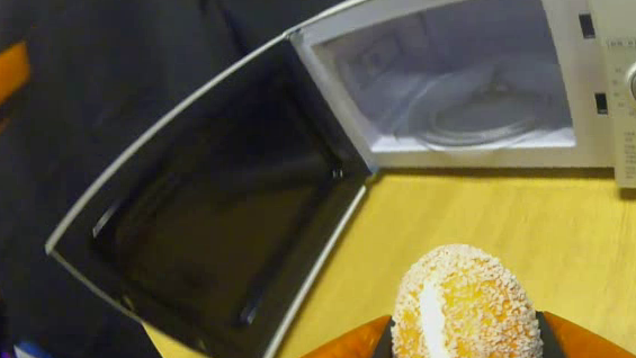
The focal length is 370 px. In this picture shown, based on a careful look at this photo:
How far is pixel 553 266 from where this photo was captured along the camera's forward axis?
0.239m

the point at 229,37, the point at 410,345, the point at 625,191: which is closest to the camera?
the point at 410,345

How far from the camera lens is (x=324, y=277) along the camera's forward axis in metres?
0.382

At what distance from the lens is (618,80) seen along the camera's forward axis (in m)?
0.173

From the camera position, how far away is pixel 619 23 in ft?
0.479

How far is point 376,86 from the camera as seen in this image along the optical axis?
44.2cm

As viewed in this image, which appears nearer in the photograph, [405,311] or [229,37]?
[405,311]

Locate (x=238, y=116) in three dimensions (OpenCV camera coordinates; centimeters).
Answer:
(-8.3, -6.7, 35.1)

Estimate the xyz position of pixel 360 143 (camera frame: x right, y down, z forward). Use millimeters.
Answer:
(52, -49, 439)

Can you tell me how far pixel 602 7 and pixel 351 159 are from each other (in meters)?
0.335

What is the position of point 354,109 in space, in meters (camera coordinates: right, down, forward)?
(0.040, -0.092, 0.422)

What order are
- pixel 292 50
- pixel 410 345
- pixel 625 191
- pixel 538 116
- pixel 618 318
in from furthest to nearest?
pixel 292 50 → pixel 538 116 → pixel 625 191 → pixel 618 318 → pixel 410 345

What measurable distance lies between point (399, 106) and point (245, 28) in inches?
25.39

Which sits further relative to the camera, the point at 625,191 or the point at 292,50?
the point at 292,50

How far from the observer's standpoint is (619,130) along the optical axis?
198 mm

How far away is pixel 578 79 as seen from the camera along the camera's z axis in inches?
8.71

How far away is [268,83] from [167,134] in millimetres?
131

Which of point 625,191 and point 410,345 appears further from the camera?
point 625,191

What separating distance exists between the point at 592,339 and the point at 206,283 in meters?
0.295

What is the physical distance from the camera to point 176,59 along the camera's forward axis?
99.5cm

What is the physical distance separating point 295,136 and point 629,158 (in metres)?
0.331

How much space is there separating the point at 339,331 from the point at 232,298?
10.5cm

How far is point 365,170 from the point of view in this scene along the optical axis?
452 mm
